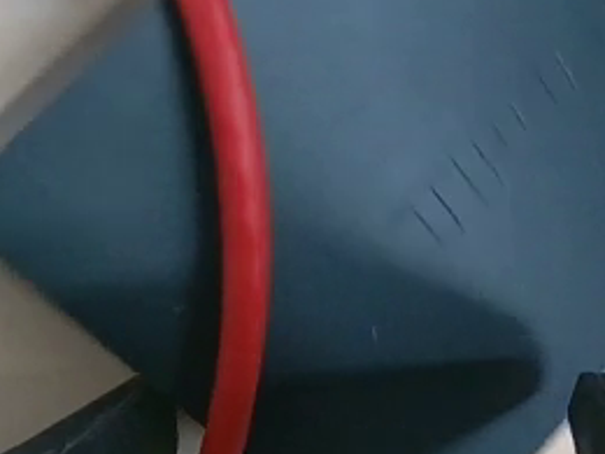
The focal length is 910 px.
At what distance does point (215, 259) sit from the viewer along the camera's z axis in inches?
4.76

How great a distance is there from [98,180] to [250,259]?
21 mm

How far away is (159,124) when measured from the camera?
0.12 m

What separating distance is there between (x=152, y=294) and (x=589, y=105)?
0.07 metres

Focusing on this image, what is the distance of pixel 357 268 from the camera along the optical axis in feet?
0.42

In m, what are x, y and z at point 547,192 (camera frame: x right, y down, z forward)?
(0.037, -0.005, 0.136)

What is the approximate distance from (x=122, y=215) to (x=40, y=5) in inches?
1.39

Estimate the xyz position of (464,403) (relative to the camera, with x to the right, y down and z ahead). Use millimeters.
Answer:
(25, 28, 140)

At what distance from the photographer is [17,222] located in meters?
0.12

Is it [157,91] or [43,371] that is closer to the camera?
[157,91]

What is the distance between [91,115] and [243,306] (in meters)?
0.03

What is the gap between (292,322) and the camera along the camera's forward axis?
0.415 feet

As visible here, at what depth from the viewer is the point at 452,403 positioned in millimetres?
139

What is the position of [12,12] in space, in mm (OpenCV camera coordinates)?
(-39, -29, 131)

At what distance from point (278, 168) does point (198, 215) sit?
1.2 centimetres

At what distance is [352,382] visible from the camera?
0.13 m

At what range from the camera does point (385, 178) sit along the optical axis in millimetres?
126

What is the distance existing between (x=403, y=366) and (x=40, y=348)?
0.06 m

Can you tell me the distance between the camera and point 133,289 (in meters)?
0.12
